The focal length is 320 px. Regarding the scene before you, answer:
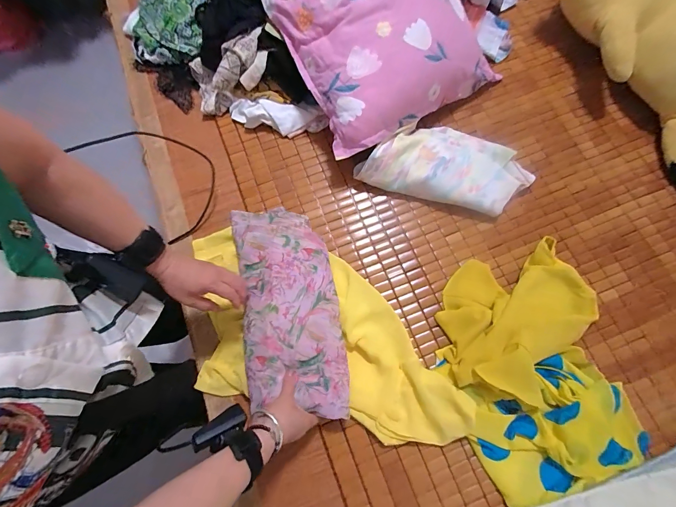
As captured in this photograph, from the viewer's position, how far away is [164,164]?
0.707m

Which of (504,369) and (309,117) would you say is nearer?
(504,369)

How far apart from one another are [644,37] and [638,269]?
1.519 ft

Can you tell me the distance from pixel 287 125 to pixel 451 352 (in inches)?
22.03

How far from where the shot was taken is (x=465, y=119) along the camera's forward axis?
2.337 ft

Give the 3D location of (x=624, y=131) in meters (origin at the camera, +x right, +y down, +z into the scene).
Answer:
(0.614, -0.261, 0.692)

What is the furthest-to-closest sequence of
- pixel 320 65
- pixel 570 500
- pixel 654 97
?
pixel 654 97 > pixel 320 65 > pixel 570 500

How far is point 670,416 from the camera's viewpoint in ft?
1.765

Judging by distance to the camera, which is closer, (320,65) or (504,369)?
(504,369)

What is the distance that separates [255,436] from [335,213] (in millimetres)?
423

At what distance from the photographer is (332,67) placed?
23.11 inches

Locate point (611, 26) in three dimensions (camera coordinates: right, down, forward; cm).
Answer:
(54.0, -45.0, 64.0)

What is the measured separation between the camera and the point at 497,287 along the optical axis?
592 millimetres

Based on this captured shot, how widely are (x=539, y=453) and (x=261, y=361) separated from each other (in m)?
0.473

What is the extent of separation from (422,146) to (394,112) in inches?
3.48

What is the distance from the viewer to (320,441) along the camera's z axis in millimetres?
545

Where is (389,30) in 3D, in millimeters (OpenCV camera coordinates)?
(91, -396, 575)

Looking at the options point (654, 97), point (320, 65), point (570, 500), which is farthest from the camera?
point (654, 97)

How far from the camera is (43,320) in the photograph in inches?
7.67

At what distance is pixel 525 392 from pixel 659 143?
23.90 inches

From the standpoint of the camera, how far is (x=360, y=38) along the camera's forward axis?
578mm

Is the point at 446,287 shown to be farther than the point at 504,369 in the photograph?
Yes

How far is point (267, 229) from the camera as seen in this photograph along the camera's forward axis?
595 mm
